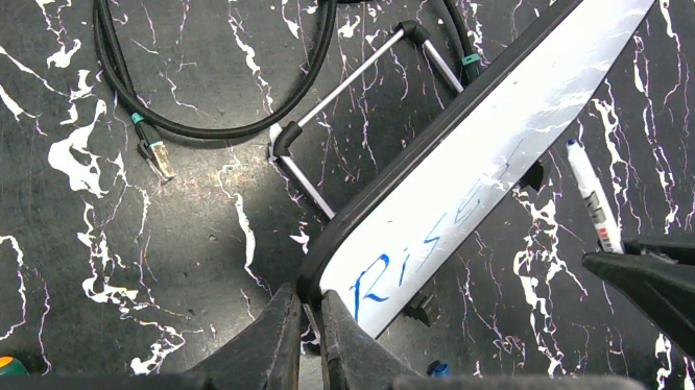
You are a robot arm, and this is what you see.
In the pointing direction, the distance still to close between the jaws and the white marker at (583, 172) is 9.7 centimetres.
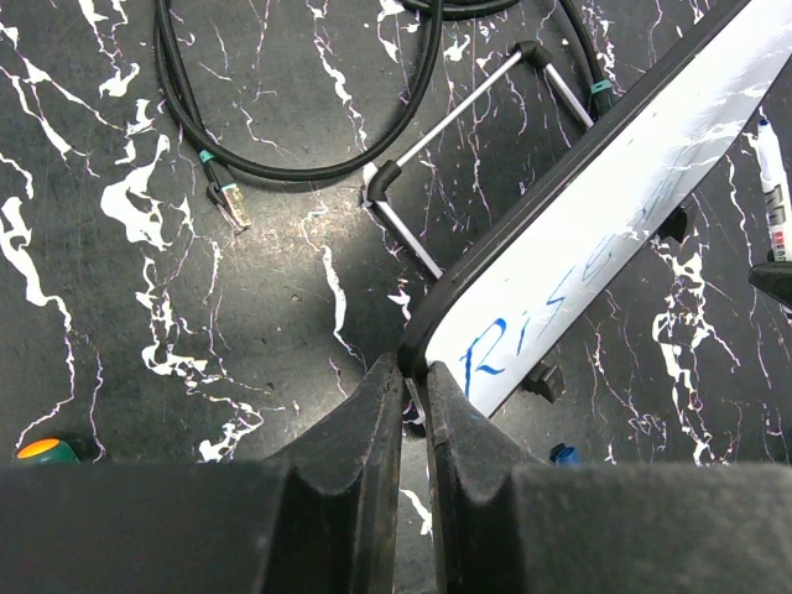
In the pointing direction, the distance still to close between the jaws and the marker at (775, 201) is 12.3 centimetres.
